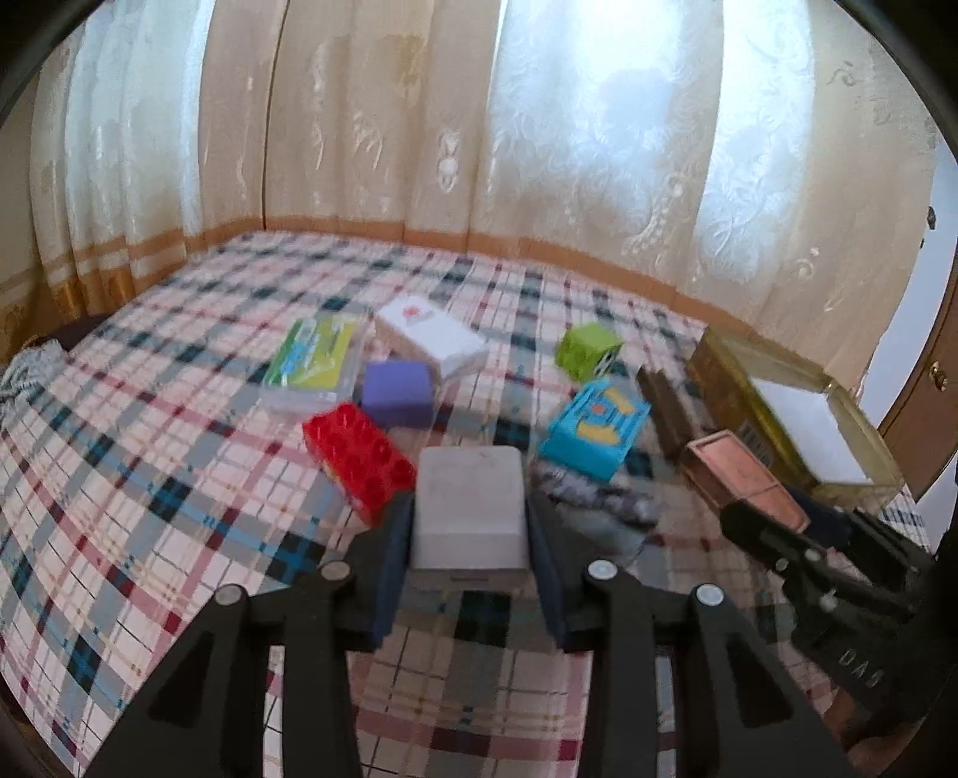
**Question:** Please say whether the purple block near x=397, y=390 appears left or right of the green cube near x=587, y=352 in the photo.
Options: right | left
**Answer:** left

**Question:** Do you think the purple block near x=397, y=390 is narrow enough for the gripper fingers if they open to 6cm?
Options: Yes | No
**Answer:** Yes

